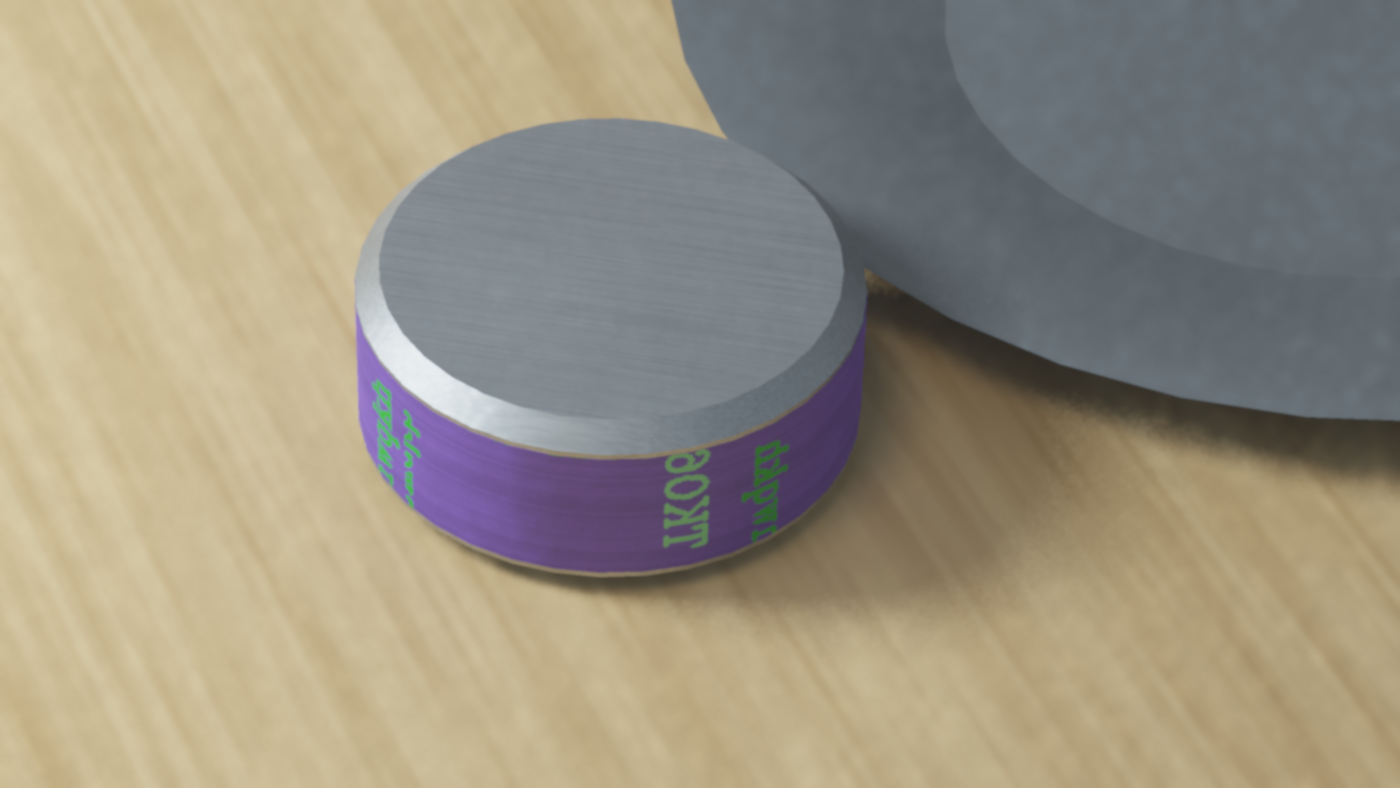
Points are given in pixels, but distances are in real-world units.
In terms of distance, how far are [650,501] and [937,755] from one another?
0.204 ft

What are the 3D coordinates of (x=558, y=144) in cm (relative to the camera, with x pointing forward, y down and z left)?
(87.3, -4.2, 2.4)

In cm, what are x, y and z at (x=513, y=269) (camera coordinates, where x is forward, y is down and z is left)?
(84.8, -2.1, 3.1)

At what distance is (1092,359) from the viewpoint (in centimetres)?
86.2

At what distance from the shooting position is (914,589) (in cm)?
84.4

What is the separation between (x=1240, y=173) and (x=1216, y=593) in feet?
0.344

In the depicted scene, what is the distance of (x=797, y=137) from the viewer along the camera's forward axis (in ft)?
2.979

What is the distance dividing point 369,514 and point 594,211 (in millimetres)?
63

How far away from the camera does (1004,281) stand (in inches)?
34.70

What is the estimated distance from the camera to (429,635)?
833 millimetres

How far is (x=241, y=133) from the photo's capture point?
0.929 meters

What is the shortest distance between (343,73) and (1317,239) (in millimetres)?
181

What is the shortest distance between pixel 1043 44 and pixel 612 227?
4.90 inches

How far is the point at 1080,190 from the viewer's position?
91.5 centimetres

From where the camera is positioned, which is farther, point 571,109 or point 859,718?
point 571,109

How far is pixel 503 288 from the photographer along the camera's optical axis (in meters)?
0.844

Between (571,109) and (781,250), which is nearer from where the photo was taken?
(781,250)

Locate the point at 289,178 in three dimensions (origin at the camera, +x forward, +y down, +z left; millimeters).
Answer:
(919, -39, 73)

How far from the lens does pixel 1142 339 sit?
0.870 m

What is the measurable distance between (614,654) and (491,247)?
73mm
